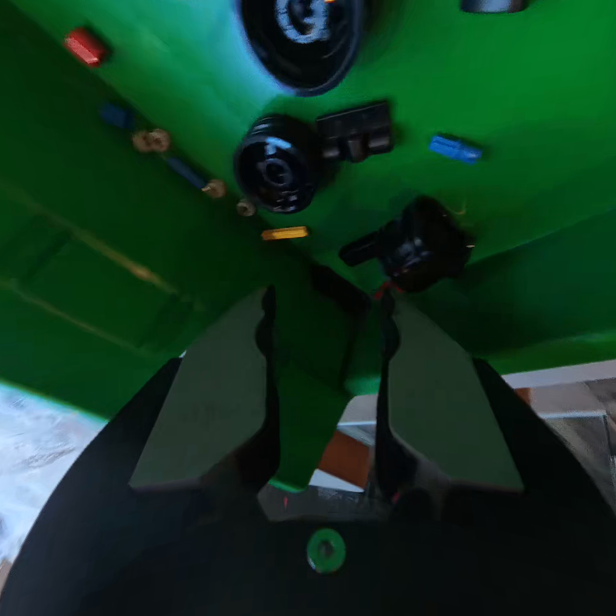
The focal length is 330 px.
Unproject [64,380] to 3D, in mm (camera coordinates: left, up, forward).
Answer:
(76, -23, 110)

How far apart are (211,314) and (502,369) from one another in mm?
118

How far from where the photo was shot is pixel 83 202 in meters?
0.12

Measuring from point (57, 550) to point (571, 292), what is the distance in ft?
0.48

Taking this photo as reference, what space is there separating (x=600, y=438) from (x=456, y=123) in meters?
2.12

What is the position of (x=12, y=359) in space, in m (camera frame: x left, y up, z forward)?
(0.086, -0.016, 0.104)

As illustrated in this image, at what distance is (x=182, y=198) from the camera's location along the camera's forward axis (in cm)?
14.5

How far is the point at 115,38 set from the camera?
0.374ft

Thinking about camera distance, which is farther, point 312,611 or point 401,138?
point 401,138

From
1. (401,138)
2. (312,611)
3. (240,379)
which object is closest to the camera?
(312,611)

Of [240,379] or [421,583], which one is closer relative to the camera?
[421,583]

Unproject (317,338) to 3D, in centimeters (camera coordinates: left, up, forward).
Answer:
(-0.6, -1.6, 17.3)

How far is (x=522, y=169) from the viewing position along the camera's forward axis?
108mm

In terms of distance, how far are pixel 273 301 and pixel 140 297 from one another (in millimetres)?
49

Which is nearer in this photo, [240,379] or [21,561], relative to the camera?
[21,561]

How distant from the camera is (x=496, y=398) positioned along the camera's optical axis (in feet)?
0.25

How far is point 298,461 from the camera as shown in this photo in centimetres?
15.2

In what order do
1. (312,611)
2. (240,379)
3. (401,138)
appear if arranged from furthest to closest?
(401,138)
(240,379)
(312,611)

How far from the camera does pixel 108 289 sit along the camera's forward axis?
0.12 m

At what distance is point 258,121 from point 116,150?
0.189ft

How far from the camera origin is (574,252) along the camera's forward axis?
11.2 cm

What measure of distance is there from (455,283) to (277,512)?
0.96 metres

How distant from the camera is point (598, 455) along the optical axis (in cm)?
155.5
